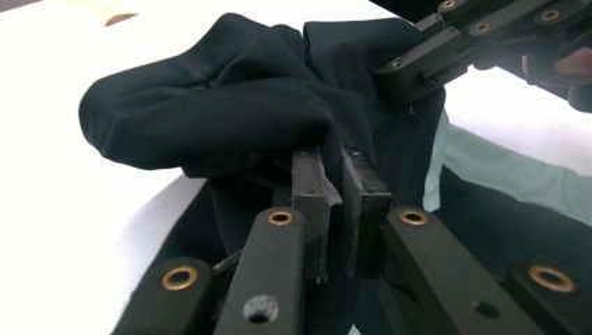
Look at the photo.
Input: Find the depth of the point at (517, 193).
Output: 25.1 centimeters
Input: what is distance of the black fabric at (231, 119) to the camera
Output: 9.5 centimeters
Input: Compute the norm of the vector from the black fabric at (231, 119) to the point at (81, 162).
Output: 15.7 centimeters
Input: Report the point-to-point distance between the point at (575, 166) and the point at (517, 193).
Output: 8.7 centimeters
